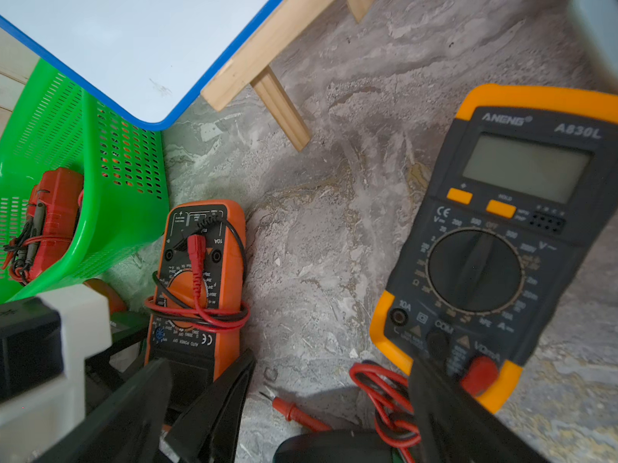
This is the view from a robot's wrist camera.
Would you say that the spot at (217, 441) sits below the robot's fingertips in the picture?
yes
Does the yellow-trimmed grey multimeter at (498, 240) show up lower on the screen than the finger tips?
no
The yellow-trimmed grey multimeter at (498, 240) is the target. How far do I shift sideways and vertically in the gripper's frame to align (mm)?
95 millimetres right, 29 millimetres up
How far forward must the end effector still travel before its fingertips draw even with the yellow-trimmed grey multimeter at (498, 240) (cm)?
4.3 centimetres
